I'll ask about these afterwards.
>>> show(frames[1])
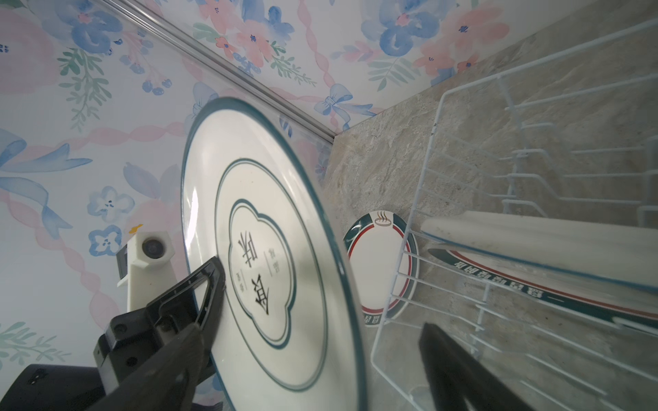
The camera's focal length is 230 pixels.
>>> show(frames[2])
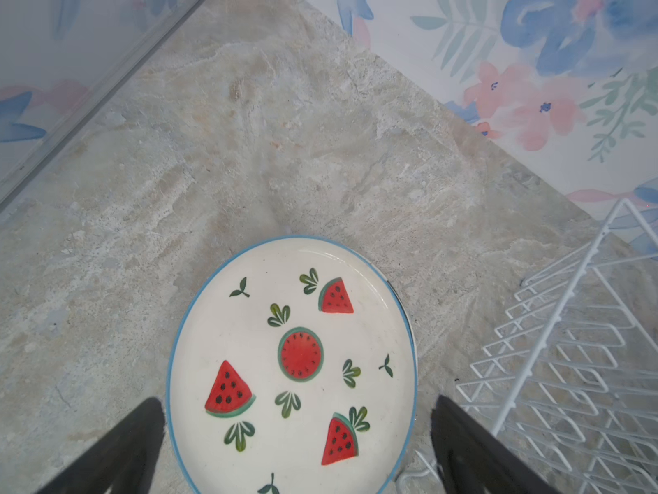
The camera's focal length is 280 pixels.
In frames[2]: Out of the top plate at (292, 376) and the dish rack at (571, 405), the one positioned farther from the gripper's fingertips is the dish rack.
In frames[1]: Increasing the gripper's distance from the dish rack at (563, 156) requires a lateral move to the left.
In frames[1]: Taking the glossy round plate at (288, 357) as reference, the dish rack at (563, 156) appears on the right side in the photo.
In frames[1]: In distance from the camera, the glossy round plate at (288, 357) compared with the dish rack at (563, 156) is closer.
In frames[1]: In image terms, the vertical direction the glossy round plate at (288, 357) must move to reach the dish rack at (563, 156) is up.
